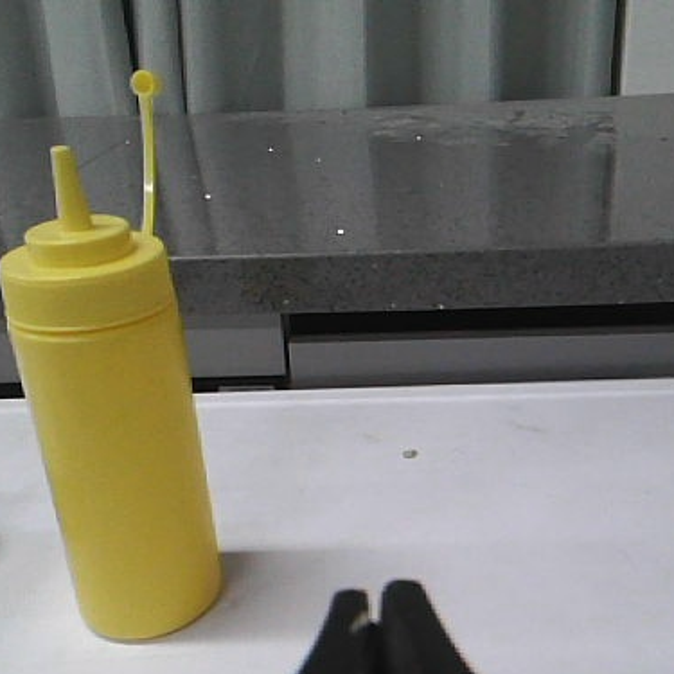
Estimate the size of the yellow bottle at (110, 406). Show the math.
True size ≈ 19.5 cm
Endpoints: (58, 149), (158, 634)
Size in the image = √((158 − 58)² + (634 − 149)²) = 495 px
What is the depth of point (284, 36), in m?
1.053
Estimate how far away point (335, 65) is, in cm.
103.8
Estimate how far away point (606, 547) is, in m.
0.412
